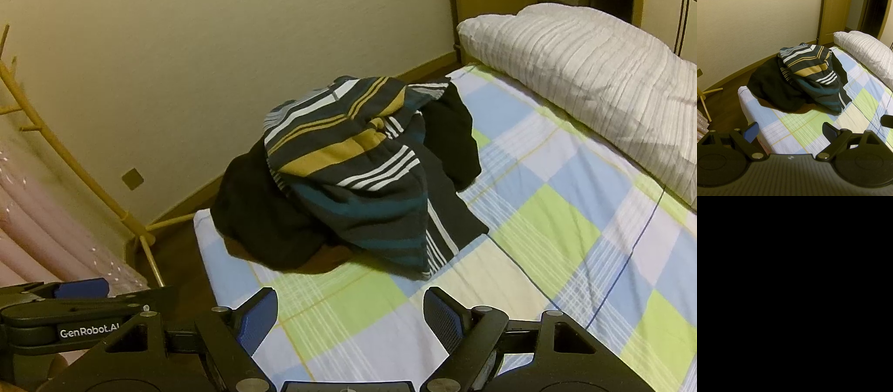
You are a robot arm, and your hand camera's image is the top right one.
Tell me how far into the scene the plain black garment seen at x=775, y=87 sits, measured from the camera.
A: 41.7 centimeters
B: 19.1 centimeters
A
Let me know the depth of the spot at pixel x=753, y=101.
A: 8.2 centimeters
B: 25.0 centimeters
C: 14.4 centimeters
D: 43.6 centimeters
D
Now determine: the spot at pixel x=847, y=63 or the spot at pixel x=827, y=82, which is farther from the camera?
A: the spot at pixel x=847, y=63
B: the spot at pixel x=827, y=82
A
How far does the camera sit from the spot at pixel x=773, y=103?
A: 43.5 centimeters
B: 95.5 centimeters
A
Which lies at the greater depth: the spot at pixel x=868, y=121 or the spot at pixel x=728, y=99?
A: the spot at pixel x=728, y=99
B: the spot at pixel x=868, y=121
A
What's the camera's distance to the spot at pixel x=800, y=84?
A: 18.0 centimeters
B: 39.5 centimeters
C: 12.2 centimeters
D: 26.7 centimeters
B
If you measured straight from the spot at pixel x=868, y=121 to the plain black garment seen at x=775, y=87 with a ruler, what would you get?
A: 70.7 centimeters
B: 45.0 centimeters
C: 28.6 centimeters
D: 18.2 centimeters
B
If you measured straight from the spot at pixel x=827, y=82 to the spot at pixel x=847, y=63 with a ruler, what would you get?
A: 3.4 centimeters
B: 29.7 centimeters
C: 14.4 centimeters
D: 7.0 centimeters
B
